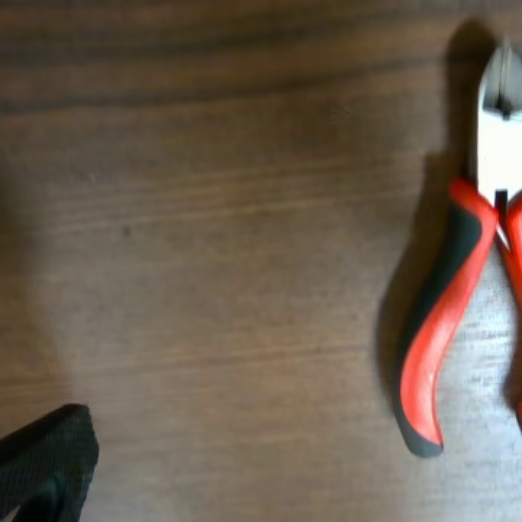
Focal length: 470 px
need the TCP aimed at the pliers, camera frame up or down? I'd say up.
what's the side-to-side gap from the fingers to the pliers Approximately 4.1 cm right.
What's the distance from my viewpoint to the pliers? Estimated at 10.4 cm.
